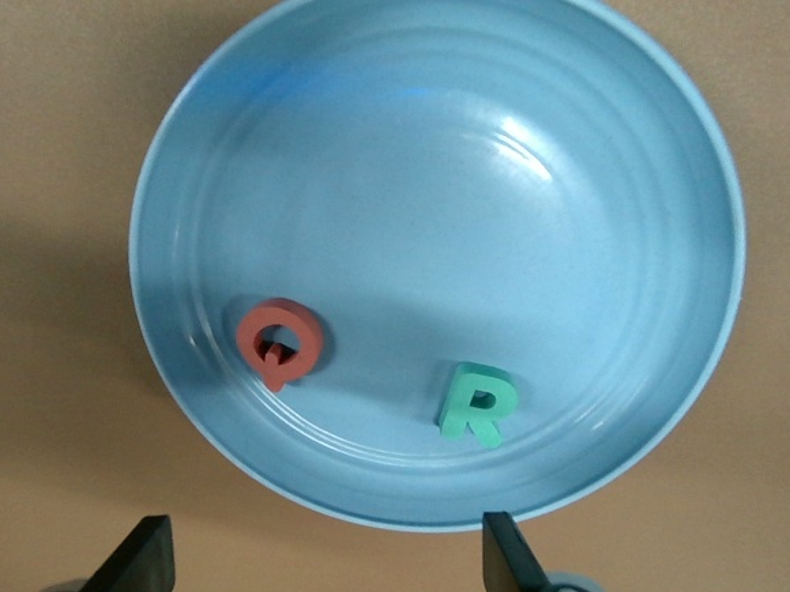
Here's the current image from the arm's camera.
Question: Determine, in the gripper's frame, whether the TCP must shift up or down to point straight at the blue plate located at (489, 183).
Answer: Up.

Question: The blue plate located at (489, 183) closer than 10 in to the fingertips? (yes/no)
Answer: Yes.

